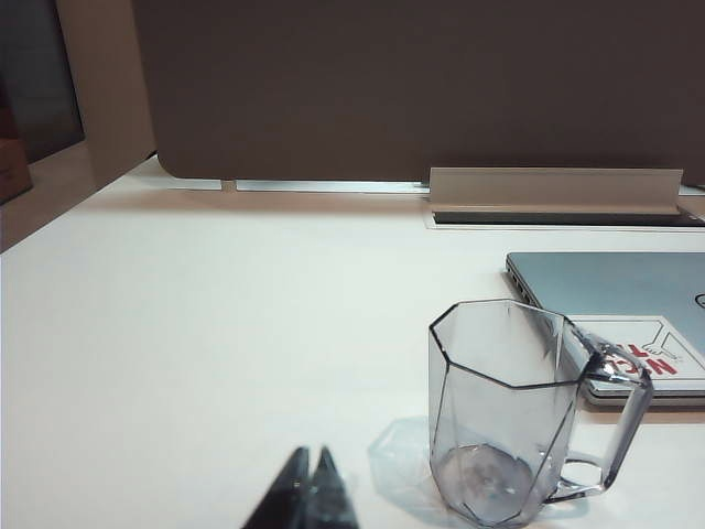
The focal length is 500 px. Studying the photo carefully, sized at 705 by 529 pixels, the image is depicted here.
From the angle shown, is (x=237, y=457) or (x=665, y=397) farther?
(x=665, y=397)

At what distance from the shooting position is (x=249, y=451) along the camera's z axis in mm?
318

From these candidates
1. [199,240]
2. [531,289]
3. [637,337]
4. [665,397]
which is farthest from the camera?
[199,240]

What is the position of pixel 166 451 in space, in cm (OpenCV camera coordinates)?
(-12.3, 11.7, 31.7)

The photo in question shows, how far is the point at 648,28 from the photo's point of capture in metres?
0.659

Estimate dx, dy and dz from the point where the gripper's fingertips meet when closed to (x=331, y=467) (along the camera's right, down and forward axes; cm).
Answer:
(-1.0, 8.5, 21.2)

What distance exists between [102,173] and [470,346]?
2.710m

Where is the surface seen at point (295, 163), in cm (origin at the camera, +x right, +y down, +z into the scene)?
(-10.1, -15.7, 76.5)

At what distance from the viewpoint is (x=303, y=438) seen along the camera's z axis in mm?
328

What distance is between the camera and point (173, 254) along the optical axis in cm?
58.3

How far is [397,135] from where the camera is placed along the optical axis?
2.423 feet

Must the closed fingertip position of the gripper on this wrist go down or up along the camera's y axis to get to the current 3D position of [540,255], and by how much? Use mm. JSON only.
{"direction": "up", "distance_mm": 49}

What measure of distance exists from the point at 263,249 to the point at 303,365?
0.763ft

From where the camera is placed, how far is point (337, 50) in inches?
26.93

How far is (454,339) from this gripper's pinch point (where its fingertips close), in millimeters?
195

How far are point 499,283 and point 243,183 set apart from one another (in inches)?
18.48

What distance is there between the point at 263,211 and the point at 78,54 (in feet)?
7.008

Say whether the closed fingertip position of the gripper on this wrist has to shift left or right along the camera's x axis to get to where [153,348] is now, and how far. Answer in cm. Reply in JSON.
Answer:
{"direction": "left", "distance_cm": 16.3}

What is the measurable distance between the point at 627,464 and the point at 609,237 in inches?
15.47

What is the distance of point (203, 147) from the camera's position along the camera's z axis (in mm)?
757

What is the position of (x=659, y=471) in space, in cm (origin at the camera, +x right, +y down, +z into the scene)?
(18.1, 12.5, 30.6)

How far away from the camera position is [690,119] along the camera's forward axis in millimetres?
715

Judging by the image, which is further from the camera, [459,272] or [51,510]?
[459,272]

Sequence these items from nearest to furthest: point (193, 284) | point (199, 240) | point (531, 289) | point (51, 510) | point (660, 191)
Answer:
point (51, 510), point (531, 289), point (193, 284), point (199, 240), point (660, 191)

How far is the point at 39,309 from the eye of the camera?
1.543 feet

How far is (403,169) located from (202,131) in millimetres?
306
